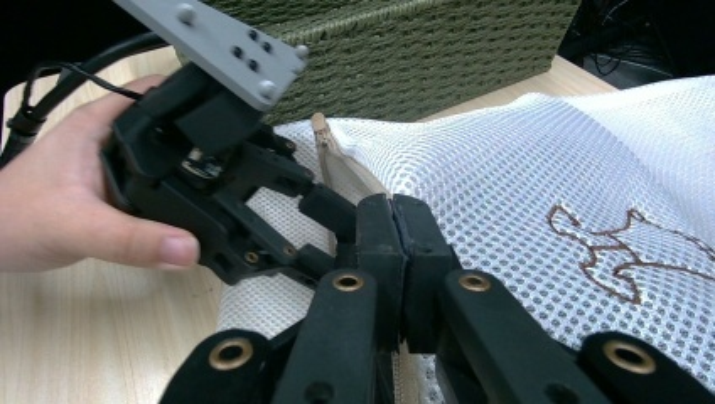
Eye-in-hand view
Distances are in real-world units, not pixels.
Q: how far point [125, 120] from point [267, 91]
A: ~69 millimeters
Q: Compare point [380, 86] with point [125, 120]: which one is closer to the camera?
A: point [125, 120]
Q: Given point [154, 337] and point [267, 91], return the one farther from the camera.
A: point [154, 337]
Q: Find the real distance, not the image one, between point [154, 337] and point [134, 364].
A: ~18 millimeters
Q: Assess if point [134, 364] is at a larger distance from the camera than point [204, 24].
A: yes
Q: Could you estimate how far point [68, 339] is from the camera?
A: ~236 millimeters
